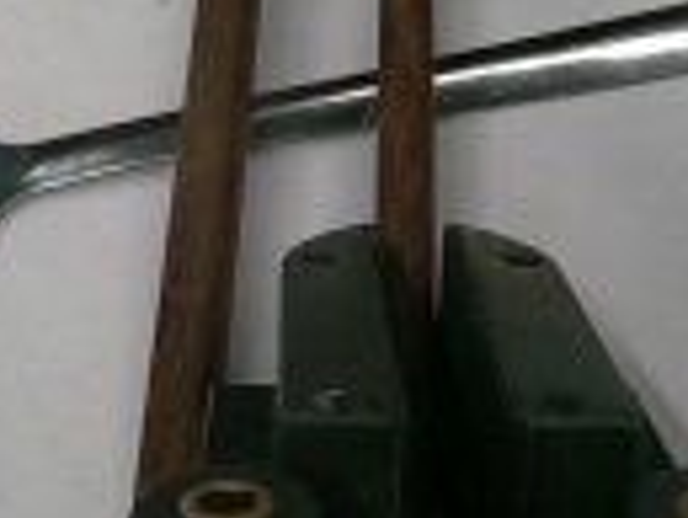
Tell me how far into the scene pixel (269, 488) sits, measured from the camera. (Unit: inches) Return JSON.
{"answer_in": 2.6}
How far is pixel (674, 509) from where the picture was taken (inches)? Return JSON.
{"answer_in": 2.7}
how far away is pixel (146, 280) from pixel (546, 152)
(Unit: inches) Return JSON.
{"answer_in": 1.7}
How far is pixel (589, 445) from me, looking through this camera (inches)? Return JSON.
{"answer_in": 2.8}
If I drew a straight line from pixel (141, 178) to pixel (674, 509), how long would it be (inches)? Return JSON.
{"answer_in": 2.8}
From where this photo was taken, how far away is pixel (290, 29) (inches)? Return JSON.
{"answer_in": 5.0}
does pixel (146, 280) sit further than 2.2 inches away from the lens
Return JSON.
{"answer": true}
